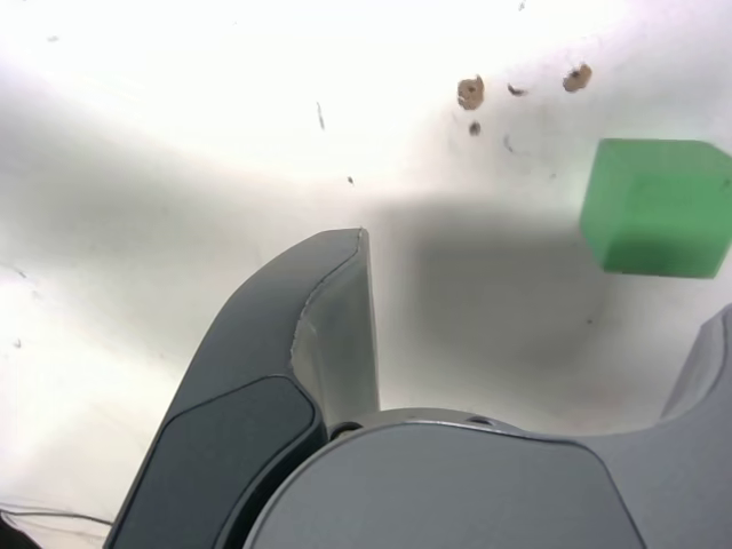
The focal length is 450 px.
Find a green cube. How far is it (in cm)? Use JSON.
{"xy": [657, 207], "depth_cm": 15.2}
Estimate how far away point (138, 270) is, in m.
0.264
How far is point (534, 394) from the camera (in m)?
0.266
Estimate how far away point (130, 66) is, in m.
0.197
